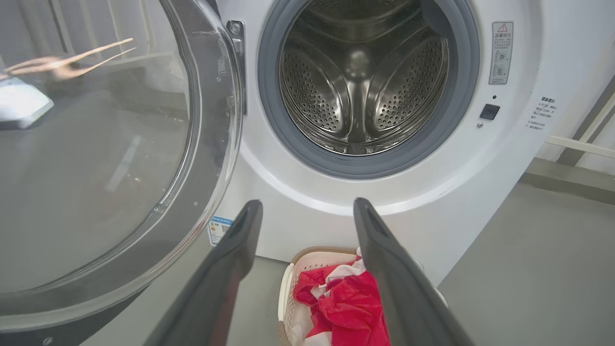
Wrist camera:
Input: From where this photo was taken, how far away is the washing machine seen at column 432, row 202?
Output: Around 435 mm.
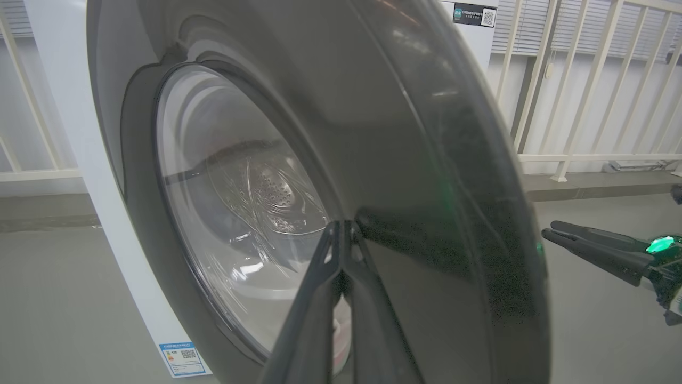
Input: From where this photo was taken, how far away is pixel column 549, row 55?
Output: Around 1285 mm.
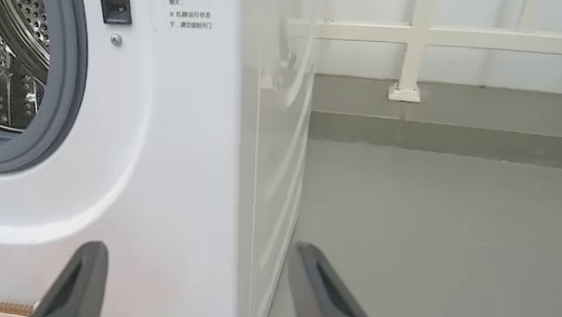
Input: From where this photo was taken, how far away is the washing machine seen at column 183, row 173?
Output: Around 358 mm.
